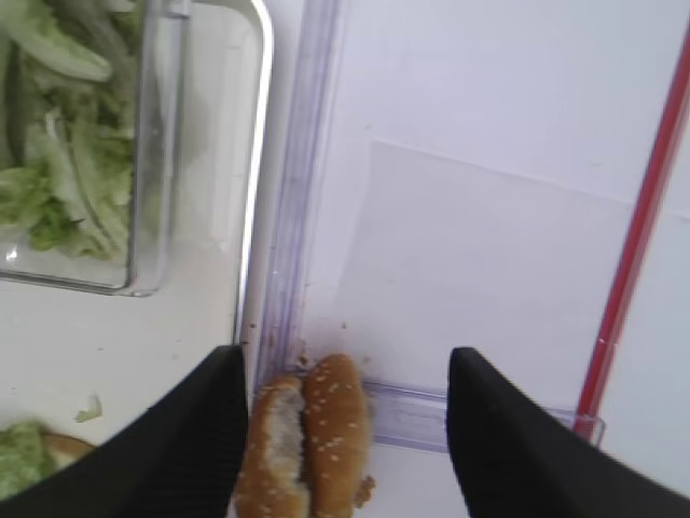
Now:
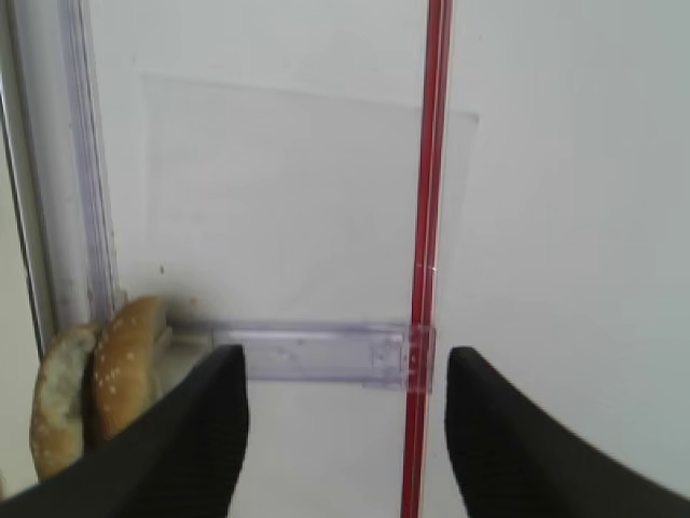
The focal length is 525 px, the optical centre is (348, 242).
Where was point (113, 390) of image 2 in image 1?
[335, 458]
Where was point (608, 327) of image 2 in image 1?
out of view
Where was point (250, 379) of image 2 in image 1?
[407, 445]
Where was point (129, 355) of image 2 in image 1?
[351, 424]
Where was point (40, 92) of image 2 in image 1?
[270, 146]
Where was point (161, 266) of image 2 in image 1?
[344, 322]
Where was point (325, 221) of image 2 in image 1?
[517, 304]
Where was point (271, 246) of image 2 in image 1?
[457, 320]
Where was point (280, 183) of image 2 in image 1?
[480, 262]
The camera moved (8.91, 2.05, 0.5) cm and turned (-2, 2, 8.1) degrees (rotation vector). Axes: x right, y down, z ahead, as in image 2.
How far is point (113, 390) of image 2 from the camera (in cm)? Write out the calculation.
Match in image 1: (335, 458)
Lens distortion: small
Corrected for the turn = (335, 458) rotated by (2, -2, -8.1) degrees = (346, 438)
Disparity in x = 346 - 113 = 233 px
Pixels from centre = 346 - 348 = -2 px
Depth = (focal length * move right - pixels from centre * move ahead) / disparity = (525 * 8.91 - (-2) * 0.5) / 233 = (4677.75 - (-1)) / 233 = 4678.75 / 233 = 20.1 cm
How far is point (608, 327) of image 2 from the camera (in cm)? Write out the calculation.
Match in image 1: out of view, so can't triangulate
Depth ~ 27.5 cm
